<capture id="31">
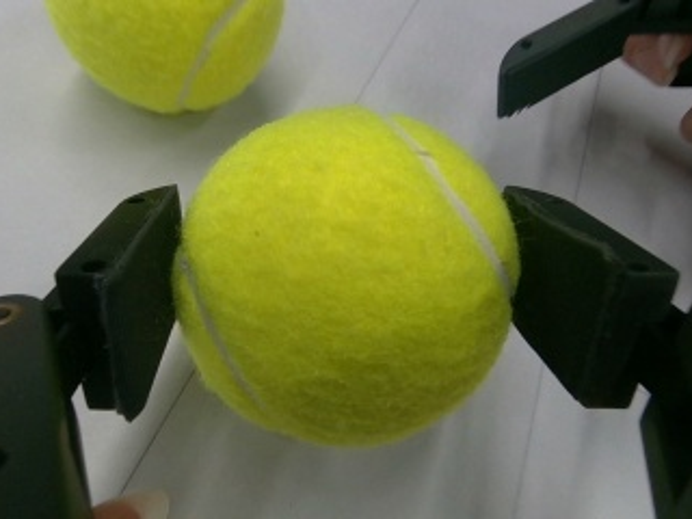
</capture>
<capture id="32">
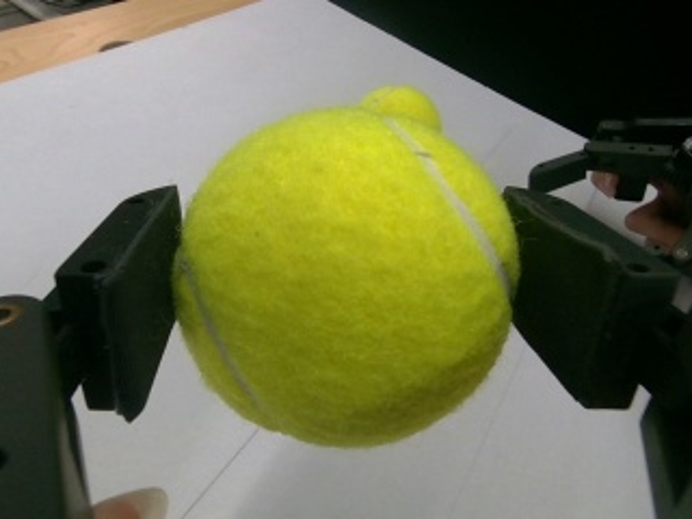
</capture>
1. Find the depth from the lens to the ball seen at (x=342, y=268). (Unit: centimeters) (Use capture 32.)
It's roughly 7.4 centimeters from the lens.
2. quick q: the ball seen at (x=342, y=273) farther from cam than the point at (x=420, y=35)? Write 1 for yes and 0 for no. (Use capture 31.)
0
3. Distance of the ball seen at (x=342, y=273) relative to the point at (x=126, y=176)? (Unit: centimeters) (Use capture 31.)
About 9.7 centimeters apart.
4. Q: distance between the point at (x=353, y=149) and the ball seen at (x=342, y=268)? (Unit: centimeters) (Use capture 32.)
Roughly 2.1 centimeters.
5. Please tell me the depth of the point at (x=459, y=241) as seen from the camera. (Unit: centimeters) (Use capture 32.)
7.9 centimeters from the camera.
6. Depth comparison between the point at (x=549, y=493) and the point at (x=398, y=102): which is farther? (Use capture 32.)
The point at (x=398, y=102) is farther.
